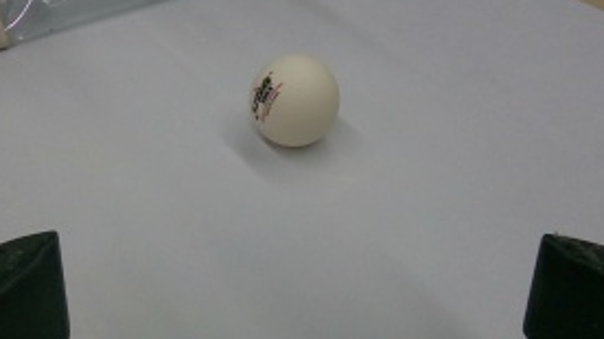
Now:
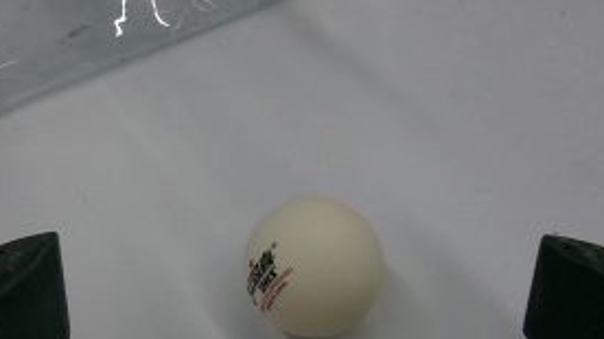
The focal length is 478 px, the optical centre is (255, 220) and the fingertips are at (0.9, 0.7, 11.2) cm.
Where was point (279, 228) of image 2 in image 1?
[274, 66]
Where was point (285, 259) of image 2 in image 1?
[278, 79]
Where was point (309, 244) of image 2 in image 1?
[293, 76]
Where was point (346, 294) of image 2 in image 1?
[315, 113]
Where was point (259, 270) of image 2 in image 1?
[261, 89]
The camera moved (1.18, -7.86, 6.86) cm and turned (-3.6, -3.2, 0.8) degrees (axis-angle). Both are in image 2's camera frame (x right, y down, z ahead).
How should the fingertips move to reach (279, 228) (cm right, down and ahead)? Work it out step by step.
Same point in image 1: (274, 66)
Lens distortion: small
With the camera's turn undone = (274, 66) rotated by (3.6, 3.2, -0.8) degrees = (299, 31)
Shift in y = 31 - 228 = -197 px
Pixels from centre = 31 - 220 = -189 px
Depth = (focal length · move down - pixels from centre · move ahead) / shift = (478 · (-7.86) - (-189) · 6.86) / (-197) = (-3757.08 - (-1296.54)) / (-197) = -2460.54 / (-197) = 12.5 cm
Right of the camera = (x - centre x) · depth / focal length = (279 - 255) · 12.5 / 478 = 0.6 cm
Down from the camera = (y - centre y) · depth / focal length = (228 - 220) · 12.5 / 478 = 0.2 cm
From the fingertips = (right, down, depth) - fingertips = (0.6, 0.2, 12.5) - (0.9, 0.7, 11.2) = (-0.3, -0.5, 1.3) cm
Is that point where the fingertips would close? maybe
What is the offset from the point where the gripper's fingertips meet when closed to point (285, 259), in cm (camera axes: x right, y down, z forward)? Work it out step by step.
Same point in image 1: (278, 79)
Lens distortion: small
With the camera's turn undone = (278, 79) rotated by (3.6, 3.2, -0.8) degrees = (303, 45)
Shift in y = 45 - 259 = -214 px
Pixels from centre = 45 - 220 = -175 px
Depth = (focal length · move down - pixels from centre · move ahead) / shift = (478 · (-7.86) - (-175) · 6.86) / (-214) = (-3757.08 - (-1200.5)) / (-214) = -2556.58 / (-214) = 11.9 cm
Right of the camera = (x - centre x) · depth / focal length = (285 - 255) · 11.9 / 478 = 0.7 cm
Down from the camera = (y - centre y) · depth / focal length = (259 - 220) · 11.9 / 478 = 1.0 cm
From the fingertips = (right, down, depth) - fingertips = (0.7, 1.0, 11.9) - (0.9, 0.7, 11.2) = (-0.2, 0.3, 0.7) cm
Is that point where the fingertips would close? maybe
